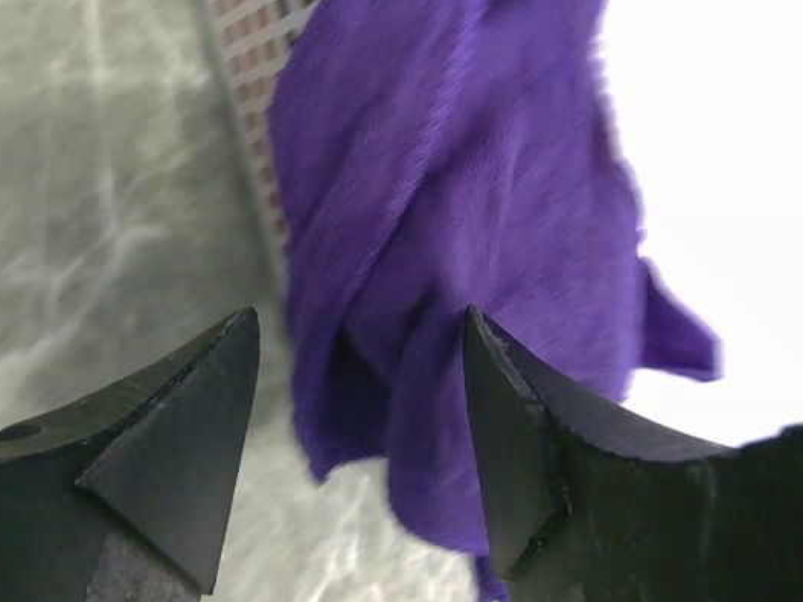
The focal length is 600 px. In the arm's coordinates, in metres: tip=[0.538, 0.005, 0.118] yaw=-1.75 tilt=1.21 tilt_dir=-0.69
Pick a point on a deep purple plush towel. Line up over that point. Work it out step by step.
Deep purple plush towel: at (453, 177)
Going straight down, the gripper lands at: (357, 324)
Error right in the image ~ 0.004 m
Error up in the image ~ 0.034 m
Image right, in the arm's axes = (cos(yaw), sin(yaw)) = (cos(-1.75), sin(-1.75)) = (-0.178, -0.984)
Image up, in the arm's axes = (-sin(yaw), cos(yaw)) = (0.984, -0.178)
Move = error right * image right + error up * image up = 0.004 * (-0.178, -0.984) + 0.034 * (0.984, -0.178) = (0.033, -0.010) m
Target = tip + move = (0.538, 0.005) + (0.033, -0.010) = (0.571, -0.005) m
Distance to move = sqrt(0.033**2 + (-0.010)**2) = 0.034 m
Already lined up (within 0.02 m)? 0.034 >= 0.02, so no
